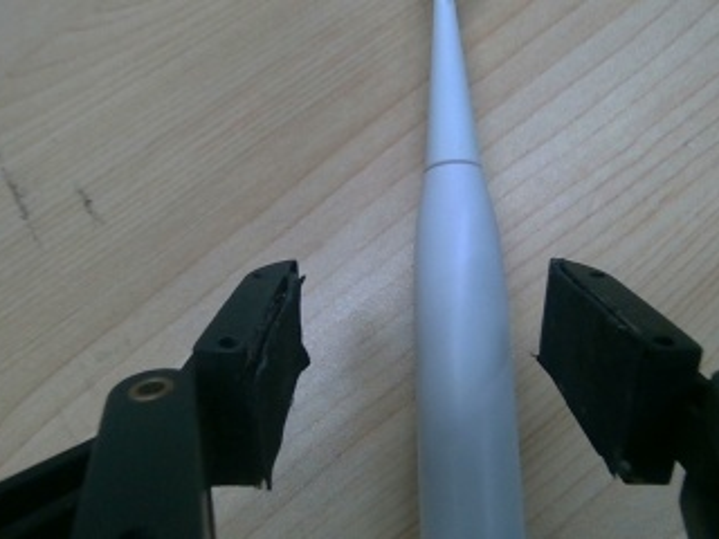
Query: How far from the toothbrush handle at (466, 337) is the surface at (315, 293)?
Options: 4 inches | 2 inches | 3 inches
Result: 2 inches
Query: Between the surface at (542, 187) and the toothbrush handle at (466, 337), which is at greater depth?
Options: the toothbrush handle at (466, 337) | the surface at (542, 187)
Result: the surface at (542, 187)
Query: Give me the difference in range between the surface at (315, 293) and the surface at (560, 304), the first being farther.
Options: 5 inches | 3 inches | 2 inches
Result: 2 inches
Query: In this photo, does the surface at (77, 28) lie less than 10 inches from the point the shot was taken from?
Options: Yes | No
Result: Yes
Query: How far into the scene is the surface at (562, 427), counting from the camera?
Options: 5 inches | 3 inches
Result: 5 inches
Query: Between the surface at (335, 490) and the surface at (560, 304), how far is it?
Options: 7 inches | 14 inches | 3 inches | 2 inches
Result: 3 inches
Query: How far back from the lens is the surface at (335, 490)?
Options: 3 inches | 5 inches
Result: 5 inches
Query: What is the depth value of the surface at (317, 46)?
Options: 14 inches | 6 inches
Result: 6 inches
